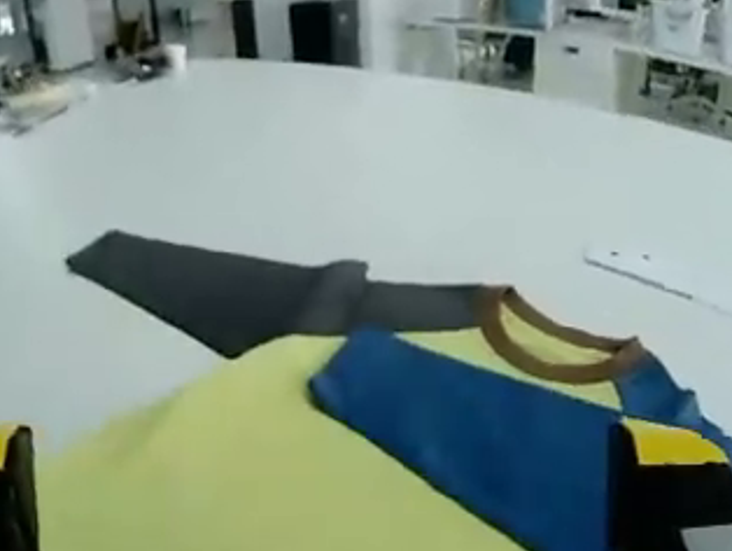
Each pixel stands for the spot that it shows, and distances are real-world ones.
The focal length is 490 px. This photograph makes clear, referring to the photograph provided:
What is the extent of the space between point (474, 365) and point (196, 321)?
233mm

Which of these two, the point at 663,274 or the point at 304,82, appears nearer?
the point at 663,274

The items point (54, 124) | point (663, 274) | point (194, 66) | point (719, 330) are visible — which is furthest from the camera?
point (194, 66)

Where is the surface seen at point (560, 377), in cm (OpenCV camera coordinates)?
(14.4, 7.7, 34.3)

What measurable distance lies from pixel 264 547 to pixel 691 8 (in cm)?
240.5

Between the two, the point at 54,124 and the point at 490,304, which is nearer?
the point at 490,304

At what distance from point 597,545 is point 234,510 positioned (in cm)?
20.9

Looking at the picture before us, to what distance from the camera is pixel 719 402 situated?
0.301 metres

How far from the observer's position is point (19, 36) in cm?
485.7

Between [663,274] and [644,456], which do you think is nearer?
[644,456]

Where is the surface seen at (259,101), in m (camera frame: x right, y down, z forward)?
(-0.234, -0.385, 1.033)

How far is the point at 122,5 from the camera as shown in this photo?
5.350 m

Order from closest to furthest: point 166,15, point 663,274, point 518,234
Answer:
1. point 663,274
2. point 518,234
3. point 166,15

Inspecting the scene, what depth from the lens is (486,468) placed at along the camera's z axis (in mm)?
284

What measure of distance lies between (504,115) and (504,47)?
3.563 m

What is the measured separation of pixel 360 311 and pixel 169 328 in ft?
0.544

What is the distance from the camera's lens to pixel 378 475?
286mm

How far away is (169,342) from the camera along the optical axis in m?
0.390

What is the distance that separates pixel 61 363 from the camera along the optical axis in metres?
0.360

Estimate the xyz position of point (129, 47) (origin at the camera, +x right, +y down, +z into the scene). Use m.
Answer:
(-3.143, -2.997, 5.553)

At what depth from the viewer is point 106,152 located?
799 millimetres

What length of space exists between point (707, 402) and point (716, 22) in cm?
221.4

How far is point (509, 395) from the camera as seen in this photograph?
333mm
